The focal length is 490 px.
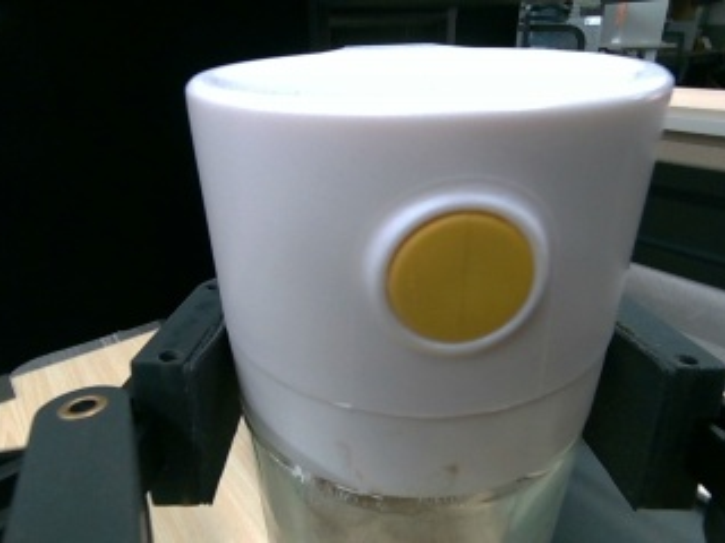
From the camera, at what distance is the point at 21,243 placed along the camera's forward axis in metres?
1.13

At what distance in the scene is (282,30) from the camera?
1355 mm

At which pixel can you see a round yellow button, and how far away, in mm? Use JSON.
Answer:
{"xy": [463, 277], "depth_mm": 49}

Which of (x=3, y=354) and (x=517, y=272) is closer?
(x=517, y=272)

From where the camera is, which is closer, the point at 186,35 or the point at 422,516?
the point at 422,516

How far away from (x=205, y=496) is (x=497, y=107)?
0.226 feet

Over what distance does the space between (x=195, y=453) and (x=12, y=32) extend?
127.6 cm

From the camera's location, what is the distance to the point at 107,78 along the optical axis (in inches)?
44.55

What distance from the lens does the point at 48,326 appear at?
1227 mm

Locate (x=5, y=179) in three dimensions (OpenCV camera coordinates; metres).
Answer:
(-0.793, -0.204, 1.074)

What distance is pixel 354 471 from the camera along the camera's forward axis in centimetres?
6.3

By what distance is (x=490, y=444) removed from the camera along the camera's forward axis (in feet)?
0.20

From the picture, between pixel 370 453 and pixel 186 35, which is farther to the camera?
pixel 186 35

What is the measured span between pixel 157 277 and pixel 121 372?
92.3cm

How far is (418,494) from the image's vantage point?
64 mm

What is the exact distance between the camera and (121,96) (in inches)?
45.72

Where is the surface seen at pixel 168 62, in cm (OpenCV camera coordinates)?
(-47.8, -51.7, 120.2)

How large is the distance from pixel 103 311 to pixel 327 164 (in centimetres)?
145.1
